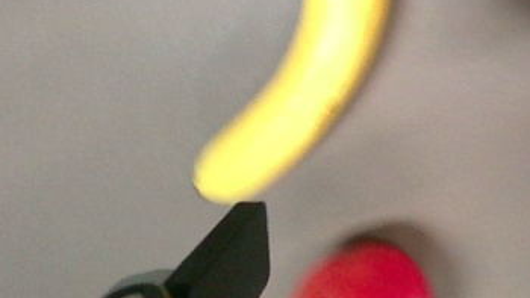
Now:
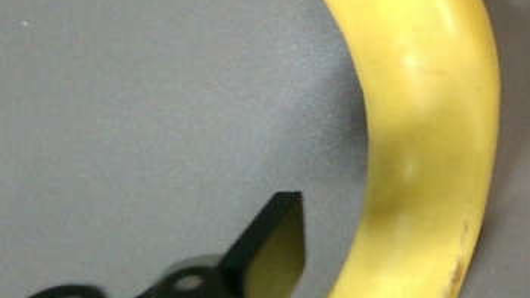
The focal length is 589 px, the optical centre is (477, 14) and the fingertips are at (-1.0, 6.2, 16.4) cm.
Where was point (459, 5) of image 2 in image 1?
out of view
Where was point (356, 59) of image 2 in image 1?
out of view
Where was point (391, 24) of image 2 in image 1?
out of view
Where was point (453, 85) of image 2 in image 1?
[356, 8]
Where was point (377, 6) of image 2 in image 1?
out of view
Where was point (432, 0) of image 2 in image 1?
out of view
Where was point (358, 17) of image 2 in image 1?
out of view
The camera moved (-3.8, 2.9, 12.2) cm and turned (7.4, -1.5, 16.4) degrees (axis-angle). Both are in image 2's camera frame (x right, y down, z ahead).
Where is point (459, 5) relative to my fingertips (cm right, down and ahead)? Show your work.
In image 1: out of view, so can't triangulate
Estimated depth ≈ 15.3 cm
Right of the camera = (x − centre x) × depth ÷ focal length = (459 − 477) × 15.3 ÷ 589 = -0.5 cm
Down from the camera = (y − centre y) × depth ÷ focal length = (5 − 14) × 15.3 ÷ 589 = -0.2 cm
Offset = (right, down, depth) − fingertips = (-0.5, -0.2, 15.3) − (-1.0, 6.2, 16.4) = (0.5, -6.4, -1.1) cm
Is that point where the fingertips would close? no
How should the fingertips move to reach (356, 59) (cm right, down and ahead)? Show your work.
In image 1: out of view, so can't triangulate
Estimated depth ≈ 15.9 cm
Right of the camera = (x − centre x) × depth ÷ focal length = (356 − 477) × 15.9 ÷ 589 = -3.3 cm
Down from the camera = (y − centre y) × depth ÷ focal length = (59 − 14) × 15.9 ÷ 589 = 1.2 cm
Offset = (right, down, depth) − fingertips = (-3.3, 1.2, 15.9) − (-1.0, 6.2, 16.4) = (-2.3, -5.0, -0.5) cm
Is that point where the fingertips would close? no
